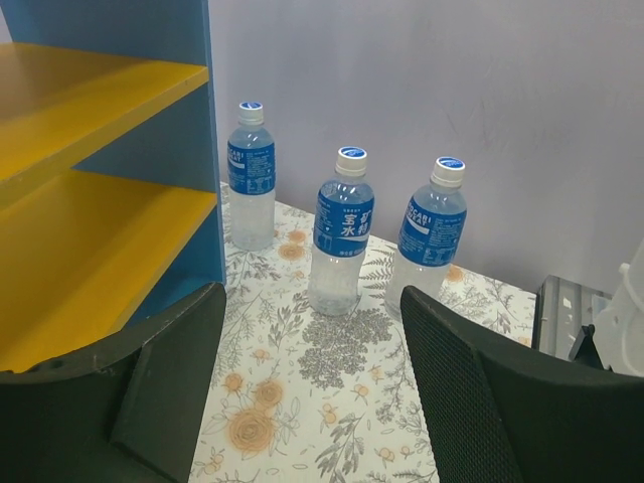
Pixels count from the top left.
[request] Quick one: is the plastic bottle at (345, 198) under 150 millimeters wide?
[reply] yes
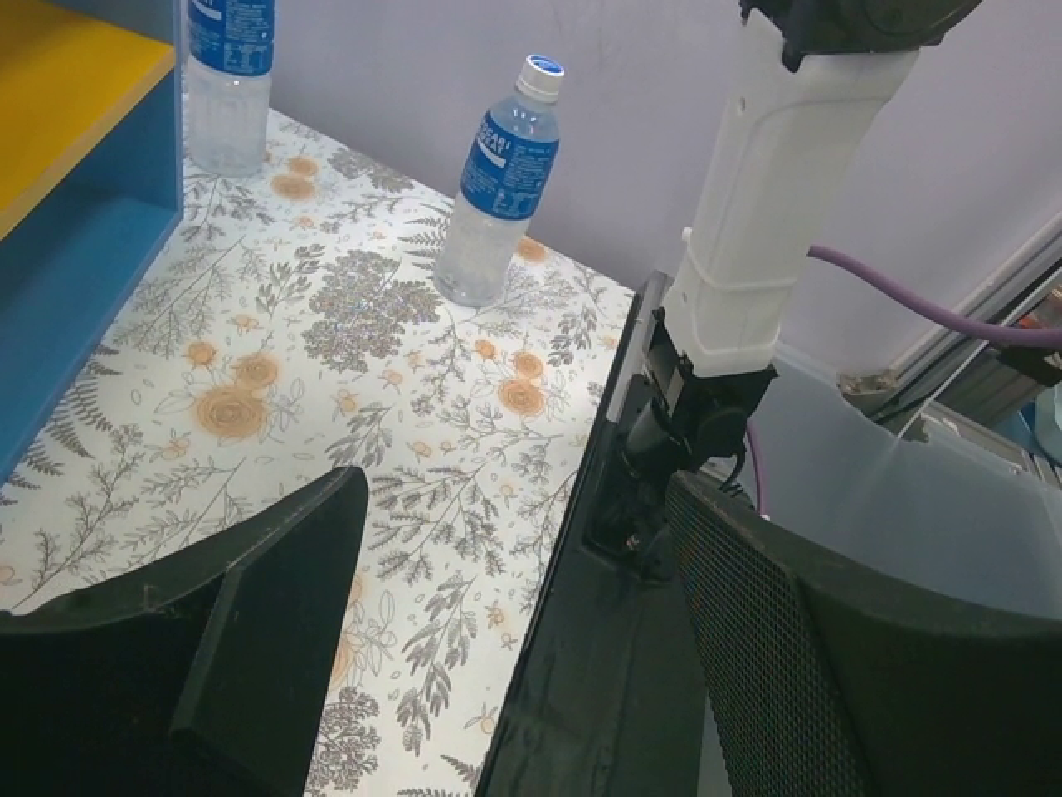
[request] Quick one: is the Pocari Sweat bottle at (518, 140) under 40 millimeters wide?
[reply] no
